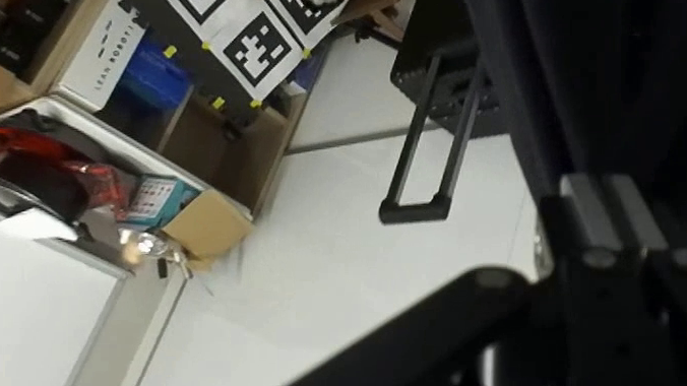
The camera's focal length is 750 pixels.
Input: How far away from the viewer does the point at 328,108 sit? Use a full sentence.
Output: The depth of the point at 328,108 is 230.4cm.
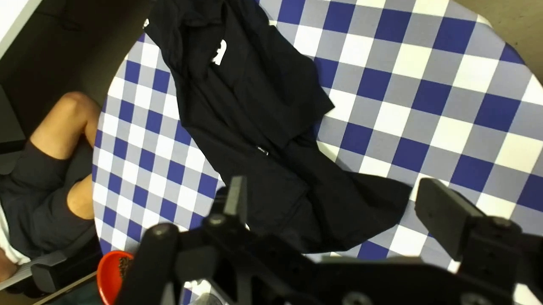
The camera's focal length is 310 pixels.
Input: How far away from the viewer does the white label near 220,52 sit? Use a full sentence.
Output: The depth of the white label near 220,52 is 55.9cm.
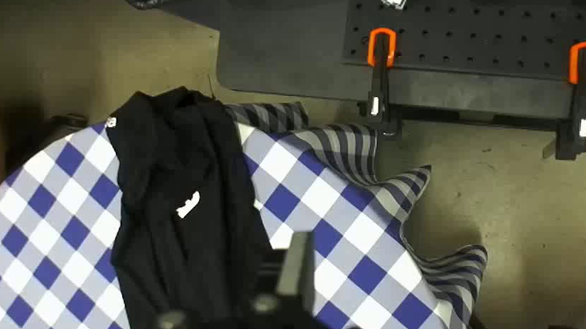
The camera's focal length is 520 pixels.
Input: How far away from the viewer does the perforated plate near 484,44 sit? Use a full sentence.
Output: The depth of the perforated plate near 484,44 is 62.9cm.
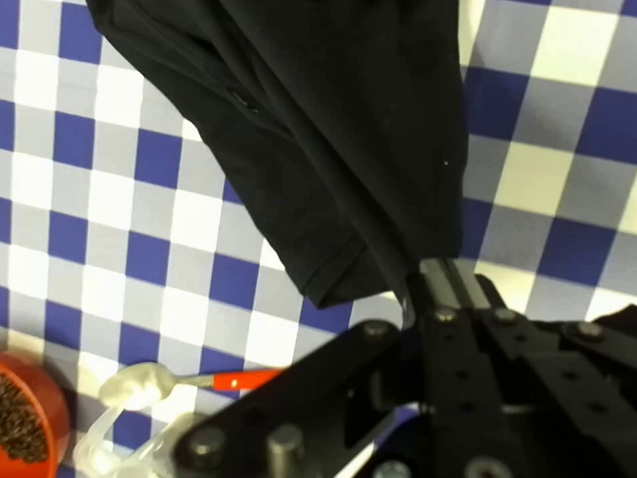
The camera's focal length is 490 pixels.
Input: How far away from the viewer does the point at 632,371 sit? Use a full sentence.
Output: The depth of the point at 632,371 is 10.4cm.
